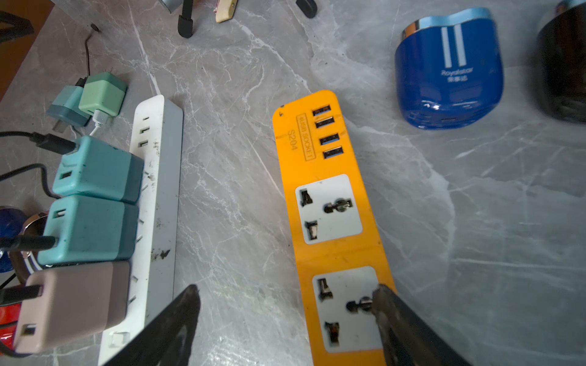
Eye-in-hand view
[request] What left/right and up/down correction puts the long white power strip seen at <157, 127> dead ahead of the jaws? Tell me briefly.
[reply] Just 12.5cm left and 4.1cm up.
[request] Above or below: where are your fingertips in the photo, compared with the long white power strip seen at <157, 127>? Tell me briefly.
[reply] In the photo, the fingertips are below the long white power strip seen at <157, 127>.
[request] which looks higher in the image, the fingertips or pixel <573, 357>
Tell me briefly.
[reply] In the image, the fingertips appear higher than pixel <573, 357>.
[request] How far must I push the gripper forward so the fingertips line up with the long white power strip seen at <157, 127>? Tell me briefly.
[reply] 13.2cm ahead.
